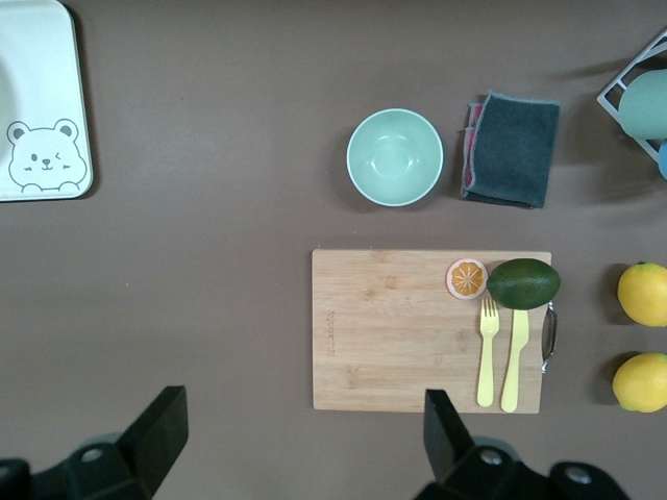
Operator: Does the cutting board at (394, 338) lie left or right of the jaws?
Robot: right
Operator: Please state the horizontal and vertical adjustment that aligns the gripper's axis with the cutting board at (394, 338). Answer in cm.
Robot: right by 9.7 centimeters and down by 11.0 centimeters
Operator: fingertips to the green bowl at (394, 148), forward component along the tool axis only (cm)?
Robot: 39.3 centimeters
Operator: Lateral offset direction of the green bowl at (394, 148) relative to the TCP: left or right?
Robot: right
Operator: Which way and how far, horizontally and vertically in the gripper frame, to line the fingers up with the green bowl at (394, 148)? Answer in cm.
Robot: right by 9.2 centimeters and up by 15.3 centimeters
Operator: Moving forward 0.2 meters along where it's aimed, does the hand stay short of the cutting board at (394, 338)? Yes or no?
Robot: yes
